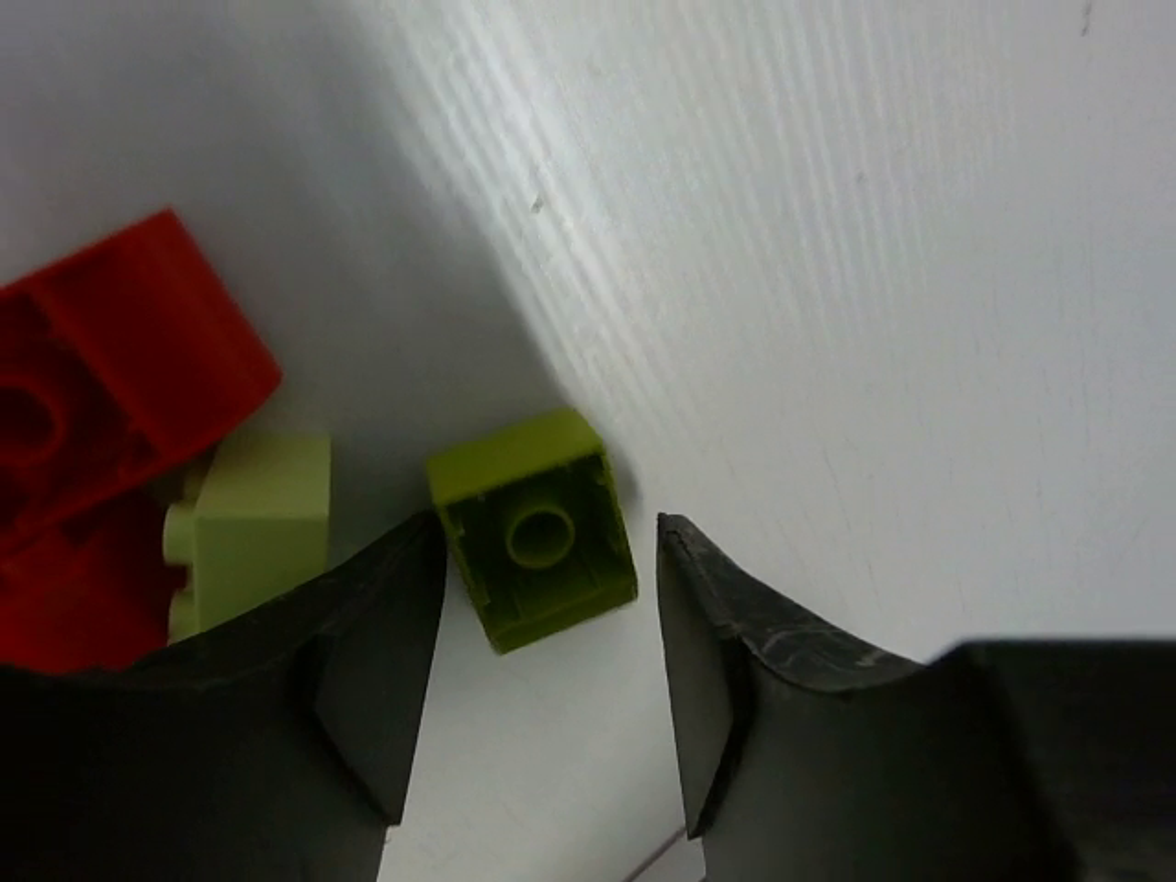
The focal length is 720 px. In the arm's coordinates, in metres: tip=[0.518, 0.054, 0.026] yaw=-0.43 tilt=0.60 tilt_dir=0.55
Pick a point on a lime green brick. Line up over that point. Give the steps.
Lime green brick: at (535, 537)
Going straight down, the gripper lands at: (548, 529)
Error right in the picture ≈ -0.005 m
Error up in the picture ≈ 0.001 m
Picture right, in the arm's axes = (cos(yaw), sin(yaw)) = (cos(-0.43), sin(-0.43)) = (0.909, -0.417)
Picture up, in the arm's axes = (-sin(yaw), cos(yaw)) = (0.417, 0.909)
Move = error right × picture right + error up × picture up = -0.005 × (0.909, -0.417) + 0.001 × (0.417, 0.909) = (-0.004, 0.003) m
New position = tip + move = (0.518, 0.054) + (-0.004, 0.003) = (0.514, 0.057) m
Length of the move = √((-0.004)² + 0.003²) = 0.005 m
Lined up already (within 0.02 m)? 0.005 < 0.02, so yes
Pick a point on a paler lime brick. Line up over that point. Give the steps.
Paler lime brick: at (258, 524)
Going straight down, the gripper lands at: (548, 529)
Error right in the picture ≈ -0.053 m
Error up in the picture ≈ 0.020 m
Picture right, in the arm's axes = (cos(yaw), sin(yaw)) = (cos(-0.43), sin(-0.43)) = (0.909, -0.417)
Picture up, in the arm's axes = (-sin(yaw), cos(yaw)) = (0.417, 0.909)
Move = error right × picture right + error up × picture up = -0.053 × (0.909, -0.417) + 0.020 × (0.417, 0.909) = (-0.040, 0.040) m
New position = tip + move = (0.518, 0.054) + (-0.040, 0.040) = (0.478, 0.094) m
Length of the move = √((-0.040)² + 0.040²) = 0.057 m
Lined up already (within 0.02 m)? 0.057 ≥ 0.02, so no
